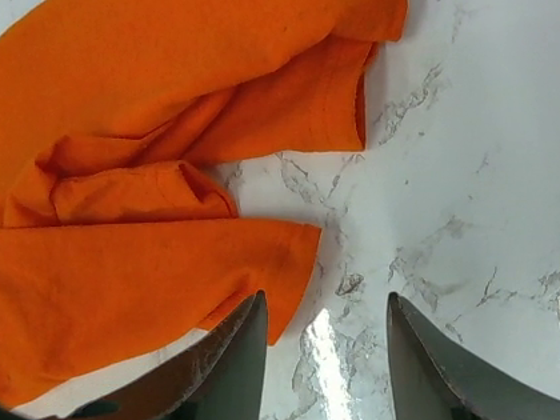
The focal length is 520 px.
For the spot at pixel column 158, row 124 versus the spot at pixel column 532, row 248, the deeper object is the spot at pixel column 158, row 124.
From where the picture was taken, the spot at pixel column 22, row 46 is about 280 mm away.
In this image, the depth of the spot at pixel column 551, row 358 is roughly 185 mm.
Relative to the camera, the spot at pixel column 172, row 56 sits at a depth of 230 mm.
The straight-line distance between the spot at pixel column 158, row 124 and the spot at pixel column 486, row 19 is 143 mm.
